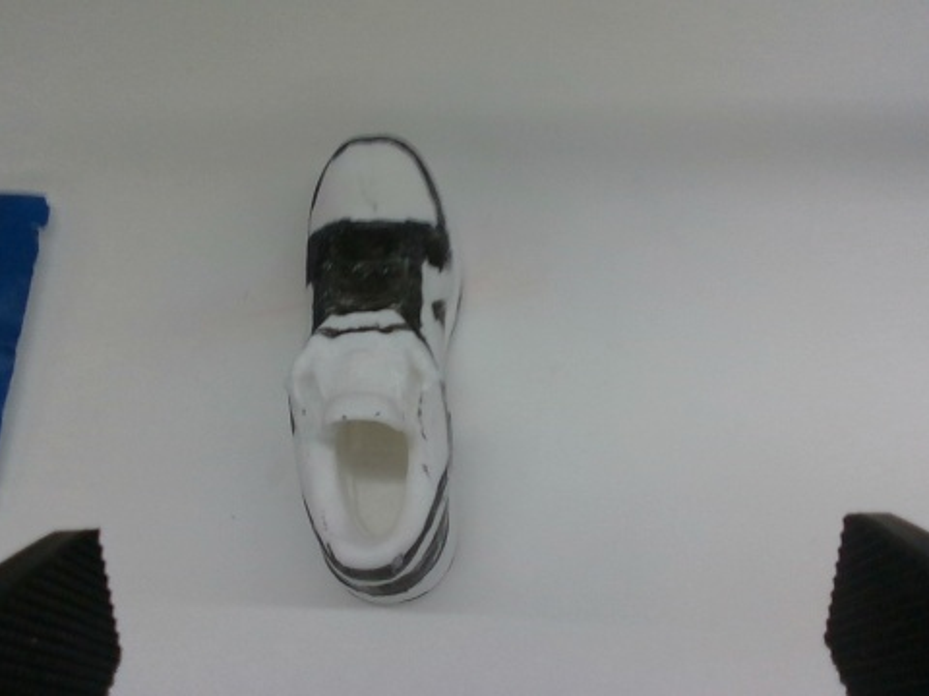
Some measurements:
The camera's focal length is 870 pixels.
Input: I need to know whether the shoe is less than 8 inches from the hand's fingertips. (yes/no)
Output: Yes.
